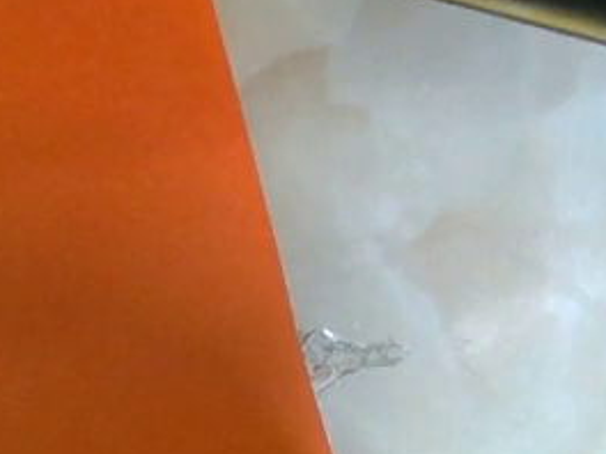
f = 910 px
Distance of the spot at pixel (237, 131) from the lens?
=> Its depth is about 0.081 m.
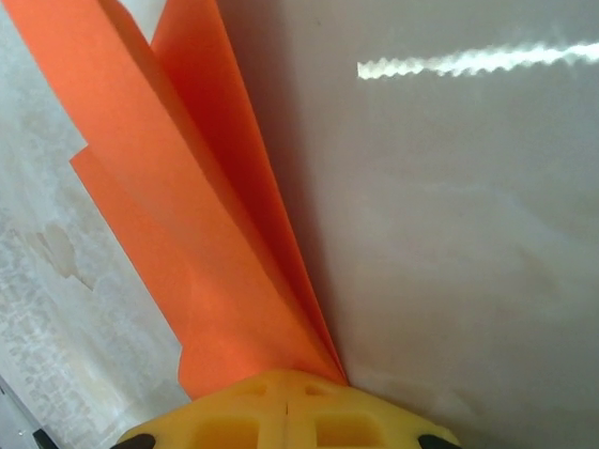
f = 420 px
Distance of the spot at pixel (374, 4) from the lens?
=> Its depth is about 0.051 m.
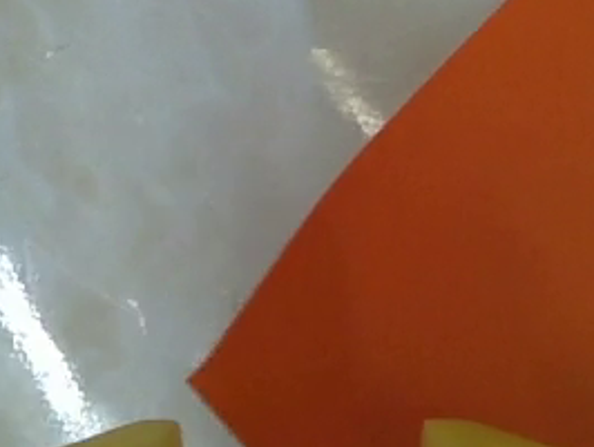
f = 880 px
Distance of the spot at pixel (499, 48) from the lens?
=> Its depth is about 0.127 m.
